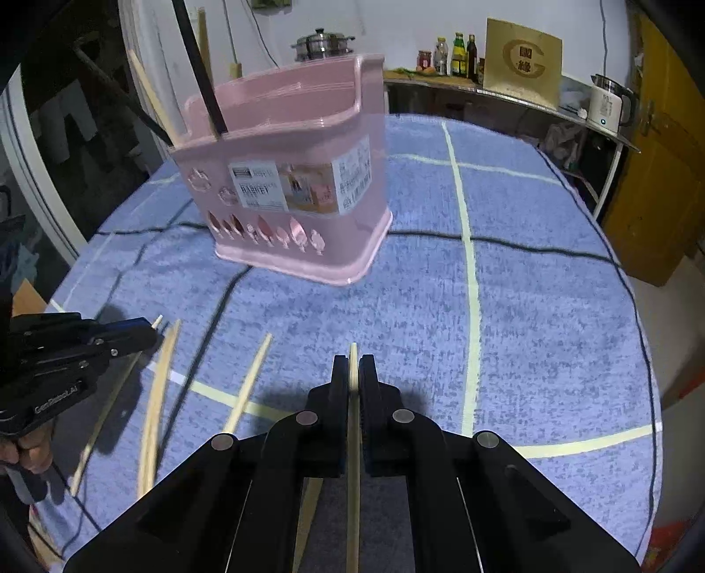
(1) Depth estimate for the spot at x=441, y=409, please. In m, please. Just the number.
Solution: 0.124
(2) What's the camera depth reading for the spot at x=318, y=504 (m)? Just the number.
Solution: 0.101
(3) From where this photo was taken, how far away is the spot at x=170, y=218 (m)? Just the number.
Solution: 0.283
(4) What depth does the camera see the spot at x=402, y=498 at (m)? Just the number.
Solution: 0.100
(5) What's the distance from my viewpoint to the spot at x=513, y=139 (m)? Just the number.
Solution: 0.339
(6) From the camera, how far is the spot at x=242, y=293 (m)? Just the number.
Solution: 0.188
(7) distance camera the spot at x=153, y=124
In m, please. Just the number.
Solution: 0.124
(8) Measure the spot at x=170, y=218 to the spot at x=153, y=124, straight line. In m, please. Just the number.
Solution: 0.185
